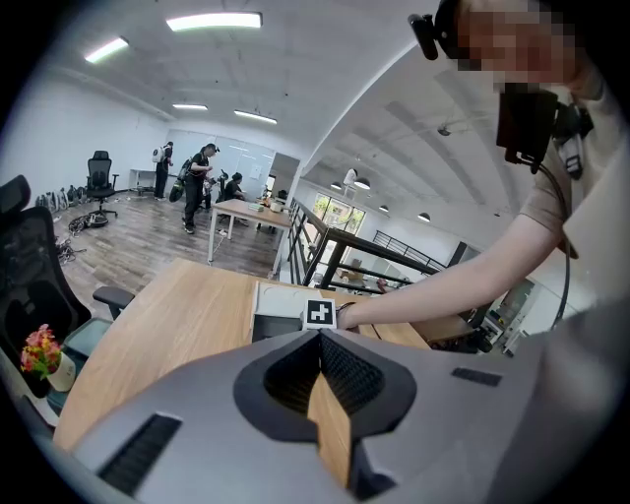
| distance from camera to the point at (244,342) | 346 mm. |
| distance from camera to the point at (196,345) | 271 mm. |
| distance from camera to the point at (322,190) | 6231 mm. |
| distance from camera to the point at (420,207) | 5297 mm. |
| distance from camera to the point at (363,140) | 3502 mm. |
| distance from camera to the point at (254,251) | 2494 mm. |
